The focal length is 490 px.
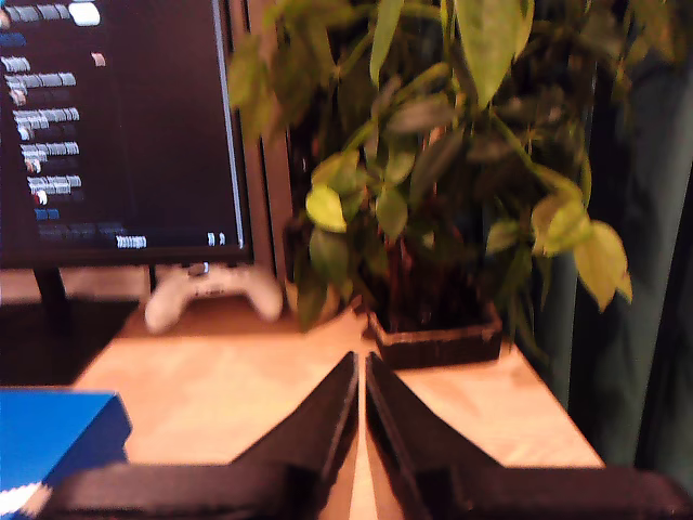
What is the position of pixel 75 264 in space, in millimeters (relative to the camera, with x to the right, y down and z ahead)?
(-265, 5, 473)

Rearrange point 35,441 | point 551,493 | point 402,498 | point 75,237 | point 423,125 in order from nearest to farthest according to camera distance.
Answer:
point 551,493 → point 402,498 → point 35,441 → point 423,125 → point 75,237

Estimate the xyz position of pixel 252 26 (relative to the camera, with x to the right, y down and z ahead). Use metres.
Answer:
(-0.085, -0.199, 0.421)

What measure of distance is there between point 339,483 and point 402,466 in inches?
0.76

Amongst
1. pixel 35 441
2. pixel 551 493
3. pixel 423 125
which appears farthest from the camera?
pixel 423 125

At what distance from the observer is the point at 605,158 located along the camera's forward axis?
570 mm

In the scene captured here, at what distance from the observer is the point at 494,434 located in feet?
1.33

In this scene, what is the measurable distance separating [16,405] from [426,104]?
0.34 m

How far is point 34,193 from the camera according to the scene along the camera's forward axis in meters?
0.45

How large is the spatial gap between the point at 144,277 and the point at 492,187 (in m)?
0.46

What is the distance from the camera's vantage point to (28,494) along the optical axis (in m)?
0.23

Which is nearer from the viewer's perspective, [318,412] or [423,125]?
[318,412]

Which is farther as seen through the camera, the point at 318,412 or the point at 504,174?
the point at 504,174

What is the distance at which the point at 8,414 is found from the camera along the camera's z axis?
27.9cm

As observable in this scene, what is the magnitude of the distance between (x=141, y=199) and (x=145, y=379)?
0.587ft

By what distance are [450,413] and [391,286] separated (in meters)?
0.15

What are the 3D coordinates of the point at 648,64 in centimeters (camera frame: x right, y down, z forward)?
(30.8, -20.4, 51.6)

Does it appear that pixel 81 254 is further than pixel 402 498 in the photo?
Yes

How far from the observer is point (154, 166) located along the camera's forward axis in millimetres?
443

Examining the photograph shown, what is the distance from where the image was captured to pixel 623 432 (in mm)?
674

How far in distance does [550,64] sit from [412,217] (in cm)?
20.2

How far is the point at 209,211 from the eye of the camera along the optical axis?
0.45m

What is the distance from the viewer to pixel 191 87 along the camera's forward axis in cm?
42.2
